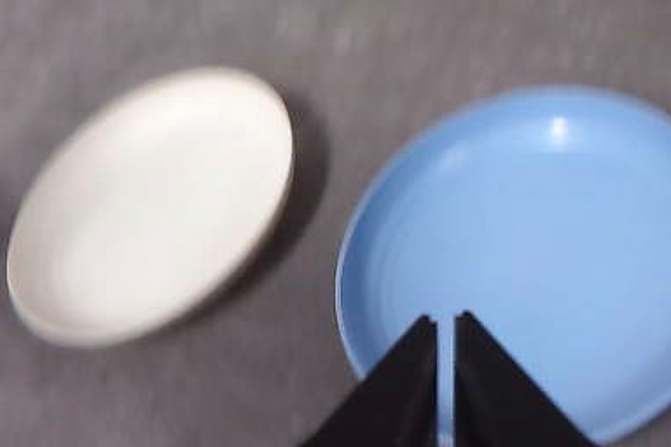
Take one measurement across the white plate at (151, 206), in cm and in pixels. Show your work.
True size ≈ 19.7 cm
Opposite edges: (29, 328), (270, 87)
Apparent size = √((270 - 29)² + (328 - 87)²) = 341 px
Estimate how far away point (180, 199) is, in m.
0.503
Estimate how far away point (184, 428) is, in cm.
41.2
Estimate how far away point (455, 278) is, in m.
0.405
